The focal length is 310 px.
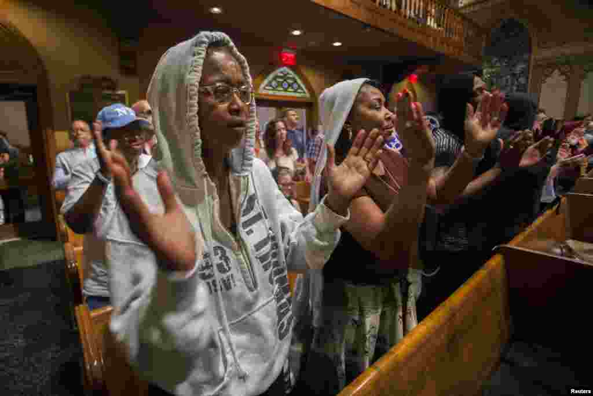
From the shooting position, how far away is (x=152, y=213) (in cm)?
45

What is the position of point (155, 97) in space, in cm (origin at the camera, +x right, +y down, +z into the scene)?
(-37, -26, 80)

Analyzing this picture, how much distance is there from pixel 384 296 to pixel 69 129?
4.73 m

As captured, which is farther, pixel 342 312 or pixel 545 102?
pixel 545 102

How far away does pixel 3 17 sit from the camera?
3.60 m

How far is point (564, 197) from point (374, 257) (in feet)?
7.40

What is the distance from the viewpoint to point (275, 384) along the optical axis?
0.89 metres

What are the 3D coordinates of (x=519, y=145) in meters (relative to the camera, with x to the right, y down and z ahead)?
(1.19, -0.28, 1.62)

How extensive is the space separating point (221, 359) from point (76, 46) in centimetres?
498

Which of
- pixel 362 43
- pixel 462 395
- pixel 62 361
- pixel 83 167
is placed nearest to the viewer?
pixel 462 395

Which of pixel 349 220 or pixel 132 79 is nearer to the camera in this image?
pixel 349 220

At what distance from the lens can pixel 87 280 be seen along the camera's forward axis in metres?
1.49

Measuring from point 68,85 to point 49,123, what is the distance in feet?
1.85

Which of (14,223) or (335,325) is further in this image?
(14,223)

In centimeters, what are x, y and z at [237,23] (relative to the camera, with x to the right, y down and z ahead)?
(-97, -284, 498)

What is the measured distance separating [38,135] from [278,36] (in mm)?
4143

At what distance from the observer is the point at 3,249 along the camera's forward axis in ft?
13.8

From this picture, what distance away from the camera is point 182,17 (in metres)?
4.68

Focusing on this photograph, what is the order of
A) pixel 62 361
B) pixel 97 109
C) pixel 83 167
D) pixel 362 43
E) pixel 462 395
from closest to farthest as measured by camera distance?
pixel 462 395, pixel 83 167, pixel 62 361, pixel 97 109, pixel 362 43

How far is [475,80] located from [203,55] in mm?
1665

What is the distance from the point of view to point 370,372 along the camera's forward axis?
0.73 m

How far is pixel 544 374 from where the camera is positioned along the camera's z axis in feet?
4.11

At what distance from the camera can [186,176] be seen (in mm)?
773
